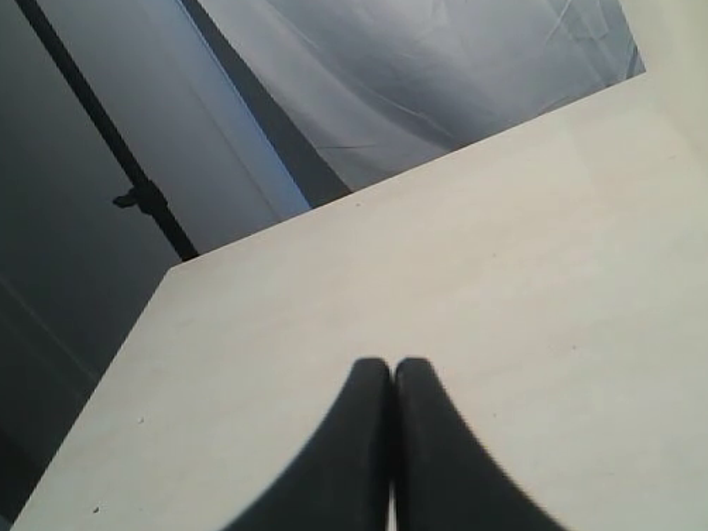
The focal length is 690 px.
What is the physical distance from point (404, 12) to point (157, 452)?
1.796 ft

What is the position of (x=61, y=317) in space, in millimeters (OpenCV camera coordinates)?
(-567, 98, 1397)

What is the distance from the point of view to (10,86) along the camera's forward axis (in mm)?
1094

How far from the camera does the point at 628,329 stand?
0.386 meters

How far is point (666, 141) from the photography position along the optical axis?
0.515 m

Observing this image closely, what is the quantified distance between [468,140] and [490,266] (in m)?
0.464

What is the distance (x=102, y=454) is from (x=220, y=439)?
116mm

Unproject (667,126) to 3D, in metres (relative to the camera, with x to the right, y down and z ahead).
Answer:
(0.246, -0.109, 0.532)

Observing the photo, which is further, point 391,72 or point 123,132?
point 123,132

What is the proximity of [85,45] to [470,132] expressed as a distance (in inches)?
21.27

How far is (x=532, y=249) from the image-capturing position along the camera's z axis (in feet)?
1.607

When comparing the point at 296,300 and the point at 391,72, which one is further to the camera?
the point at 391,72

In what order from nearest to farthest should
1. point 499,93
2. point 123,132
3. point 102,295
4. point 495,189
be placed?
point 495,189, point 499,93, point 123,132, point 102,295

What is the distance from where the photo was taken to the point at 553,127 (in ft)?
2.045

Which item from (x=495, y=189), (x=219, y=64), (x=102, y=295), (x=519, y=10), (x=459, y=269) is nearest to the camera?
(x=459, y=269)

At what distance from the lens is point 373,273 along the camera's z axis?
570 mm

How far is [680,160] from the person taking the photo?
1.599ft

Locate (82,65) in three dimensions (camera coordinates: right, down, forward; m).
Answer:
(-0.385, -0.284, 0.997)

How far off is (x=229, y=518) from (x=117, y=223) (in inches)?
34.83

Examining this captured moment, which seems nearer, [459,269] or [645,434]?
[645,434]

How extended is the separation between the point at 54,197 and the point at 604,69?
0.916 metres

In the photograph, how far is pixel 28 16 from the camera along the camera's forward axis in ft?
2.560

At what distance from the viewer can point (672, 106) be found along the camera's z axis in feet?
1.666
